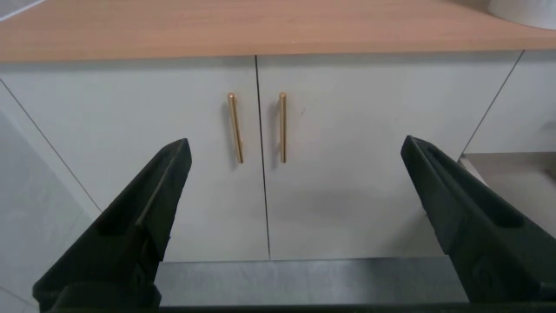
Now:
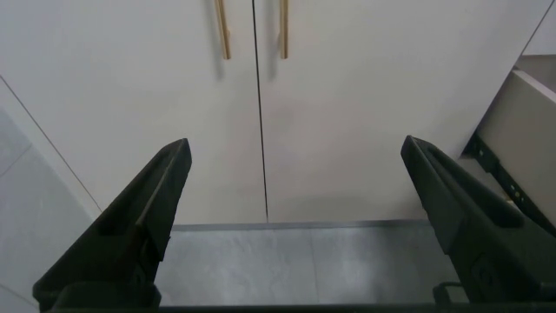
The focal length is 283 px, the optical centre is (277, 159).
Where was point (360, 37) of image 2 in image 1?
[340, 145]
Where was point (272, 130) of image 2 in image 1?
[274, 200]
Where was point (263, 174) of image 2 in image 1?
[267, 227]
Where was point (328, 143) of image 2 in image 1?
[319, 208]
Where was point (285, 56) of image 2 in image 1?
[284, 161]
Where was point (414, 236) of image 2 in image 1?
[395, 268]
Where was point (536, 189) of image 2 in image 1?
hidden
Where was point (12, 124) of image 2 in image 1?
[72, 196]
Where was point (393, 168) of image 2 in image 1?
[372, 223]
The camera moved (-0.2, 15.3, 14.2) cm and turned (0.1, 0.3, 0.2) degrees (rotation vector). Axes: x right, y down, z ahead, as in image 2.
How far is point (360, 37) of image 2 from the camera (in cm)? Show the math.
Same point in image 1: (340, 145)
Lens distortion: small
Without the rotation = (340, 145) rotated by (-0.1, -0.3, -0.2) degrees = (338, 145)
Disparity in y = 145 - 37 = 108 px
Pixels from centre = 145 - 159 = -14 px
Depth = (focal length · move down - pixels from centre · move ahead) / disparity = (283 · 15.3 - (-14) · 14.2) / 108 = (4329.9 - (-198.8)) / 108 = 4528.7 / 108 = 41.9 cm
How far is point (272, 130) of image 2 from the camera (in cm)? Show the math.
Same point in image 1: (274, 200)
Lens distortion: small
Without the rotation = (274, 200) rotated by (-0.1, -0.3, -0.2) degrees = (273, 201)
Disparity in y = 201 - 130 = 71 px
Pixels from centre = 201 - 159 = 42 px
Depth = (focal length · move down - pixels from centre · move ahead) / disparity = (283 · 15.3 - 42 · 14.2) / 71 = (4329.9 - 596.4) / 71 = 3733.5 / 71 = 52.6 cm
